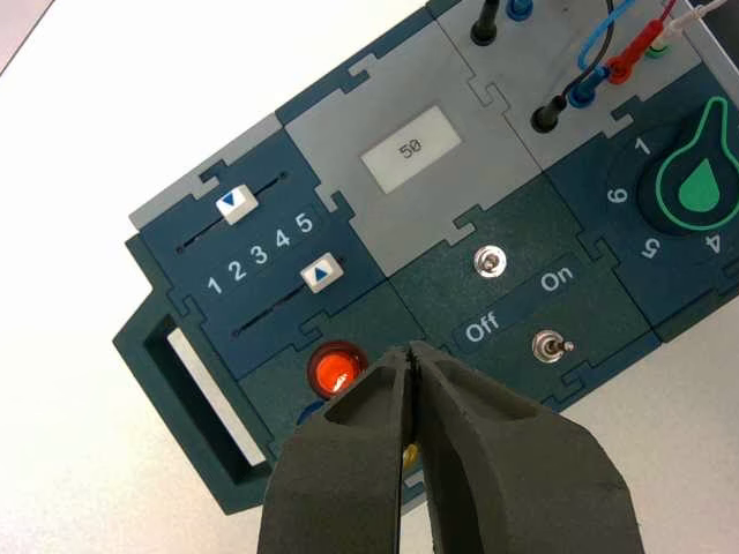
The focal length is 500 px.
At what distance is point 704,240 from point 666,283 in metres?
0.030

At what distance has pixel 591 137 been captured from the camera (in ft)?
0.881

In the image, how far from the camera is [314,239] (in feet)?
0.918

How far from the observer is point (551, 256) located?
0.270 metres

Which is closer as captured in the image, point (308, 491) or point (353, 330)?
point (308, 491)

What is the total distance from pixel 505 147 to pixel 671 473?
271 millimetres

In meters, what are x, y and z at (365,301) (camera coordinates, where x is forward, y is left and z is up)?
(0.278, 0.002, -0.014)

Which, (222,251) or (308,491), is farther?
(222,251)

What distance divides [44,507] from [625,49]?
0.494 meters

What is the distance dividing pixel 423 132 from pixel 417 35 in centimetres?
5.4

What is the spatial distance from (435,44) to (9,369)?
14.86 inches

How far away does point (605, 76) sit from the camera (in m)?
0.266

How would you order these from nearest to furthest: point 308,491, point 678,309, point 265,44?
1. point 308,491
2. point 678,309
3. point 265,44

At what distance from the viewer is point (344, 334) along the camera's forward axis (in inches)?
10.99

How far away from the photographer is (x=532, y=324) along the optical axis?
271 mm

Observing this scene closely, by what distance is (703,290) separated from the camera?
264 millimetres

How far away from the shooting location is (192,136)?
14.36 inches

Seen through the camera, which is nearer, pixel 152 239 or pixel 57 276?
pixel 152 239

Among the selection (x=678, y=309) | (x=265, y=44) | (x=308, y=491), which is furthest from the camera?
(x=265, y=44)

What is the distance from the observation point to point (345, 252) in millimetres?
279

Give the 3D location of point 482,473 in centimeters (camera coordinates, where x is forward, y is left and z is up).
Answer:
(7.6, -1.7, -3.0)

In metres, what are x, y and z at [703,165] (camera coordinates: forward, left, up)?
(0.243, -0.165, 0.055)

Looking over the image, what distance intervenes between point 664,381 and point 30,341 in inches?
18.32
